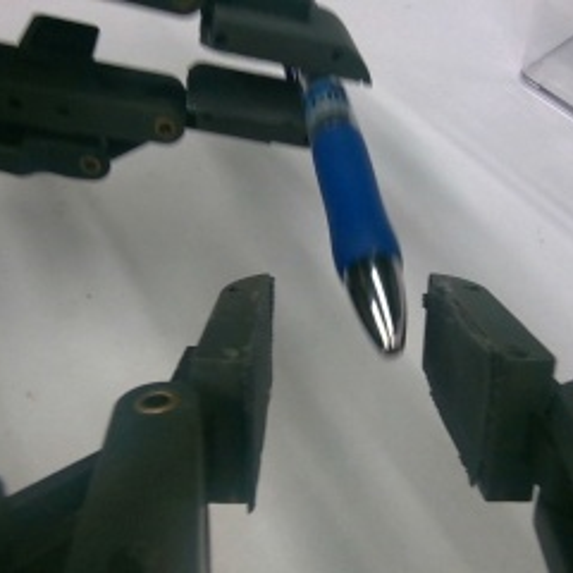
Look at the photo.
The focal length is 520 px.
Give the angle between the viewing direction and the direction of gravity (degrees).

30

